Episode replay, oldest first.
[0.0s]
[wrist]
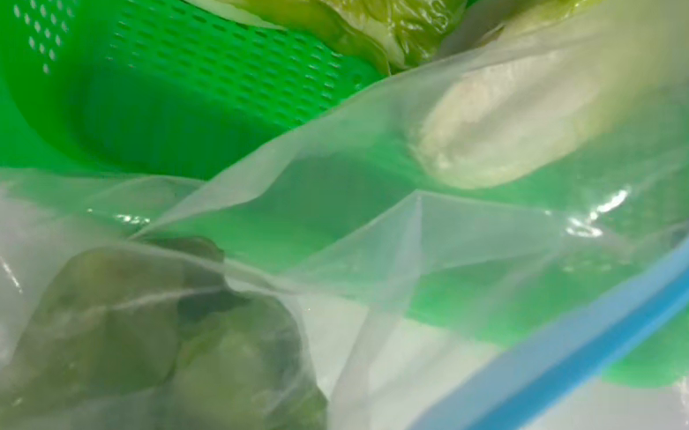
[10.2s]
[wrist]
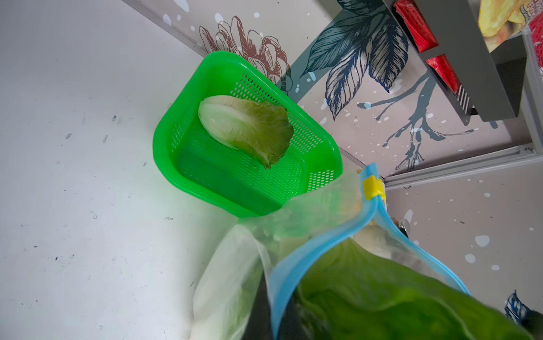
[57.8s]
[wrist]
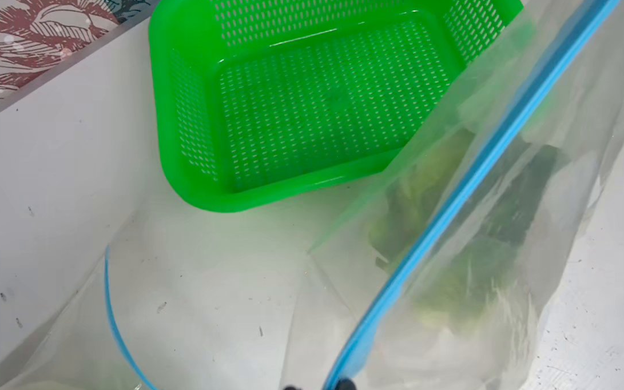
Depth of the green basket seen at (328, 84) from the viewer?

roughly 47.6 centimetres

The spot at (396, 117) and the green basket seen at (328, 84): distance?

roughly 9.2 centimetres

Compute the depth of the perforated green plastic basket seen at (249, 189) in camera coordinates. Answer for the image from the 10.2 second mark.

roughly 41.7 centimetres

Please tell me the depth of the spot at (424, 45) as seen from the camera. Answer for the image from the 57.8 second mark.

roughly 49.0 centimetres

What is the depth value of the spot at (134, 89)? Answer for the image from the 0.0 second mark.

roughly 30.0 centimetres

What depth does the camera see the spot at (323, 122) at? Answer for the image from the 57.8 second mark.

roughly 46.0 centimetres

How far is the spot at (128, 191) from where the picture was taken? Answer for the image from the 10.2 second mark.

roughly 29.4 centimetres

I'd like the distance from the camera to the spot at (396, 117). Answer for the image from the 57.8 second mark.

roughly 45.8 centimetres

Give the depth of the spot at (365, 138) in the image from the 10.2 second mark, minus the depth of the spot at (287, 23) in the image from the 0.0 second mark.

37.3 centimetres

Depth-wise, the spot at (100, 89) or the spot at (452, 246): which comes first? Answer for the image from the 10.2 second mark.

the spot at (100, 89)

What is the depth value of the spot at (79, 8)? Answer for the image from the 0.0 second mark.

roughly 27.9 centimetres

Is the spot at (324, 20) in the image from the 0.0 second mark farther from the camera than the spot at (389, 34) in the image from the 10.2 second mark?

no

